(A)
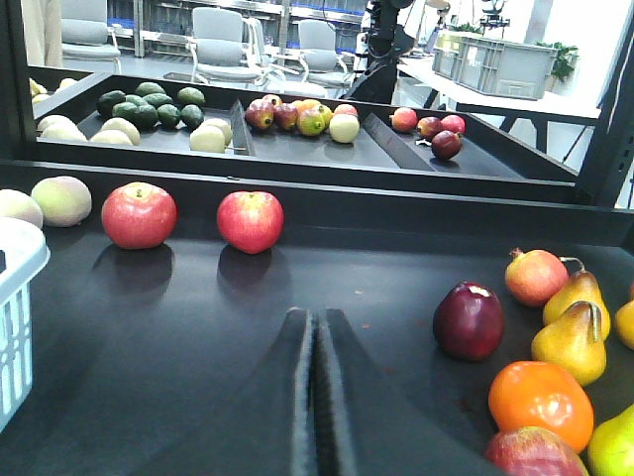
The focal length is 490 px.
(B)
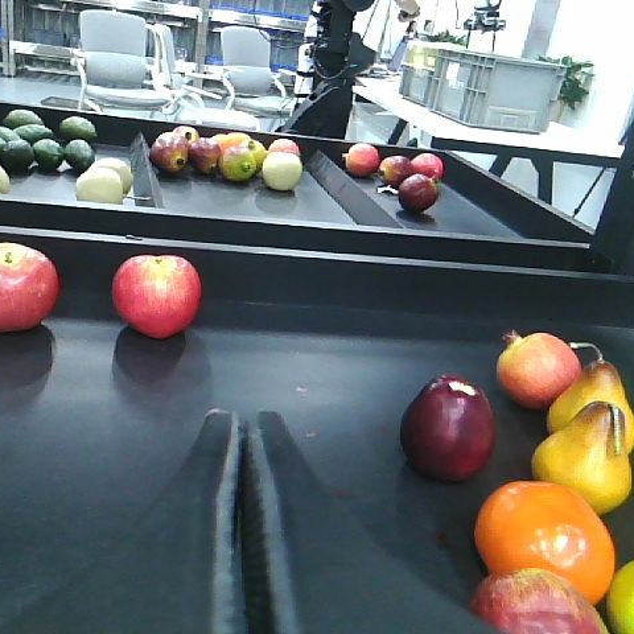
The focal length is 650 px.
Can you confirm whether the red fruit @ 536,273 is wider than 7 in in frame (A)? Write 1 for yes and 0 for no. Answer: 0
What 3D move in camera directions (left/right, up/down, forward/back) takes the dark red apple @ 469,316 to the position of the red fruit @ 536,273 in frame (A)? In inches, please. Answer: 5.0 right / 1.4 up / 5.0 forward
